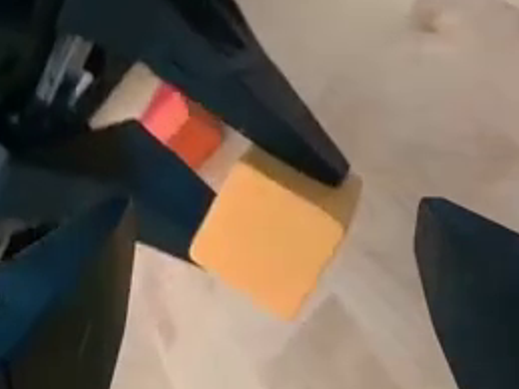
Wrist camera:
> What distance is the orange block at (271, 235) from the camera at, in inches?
5.8 inches
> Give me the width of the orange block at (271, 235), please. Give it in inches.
1.2 inches
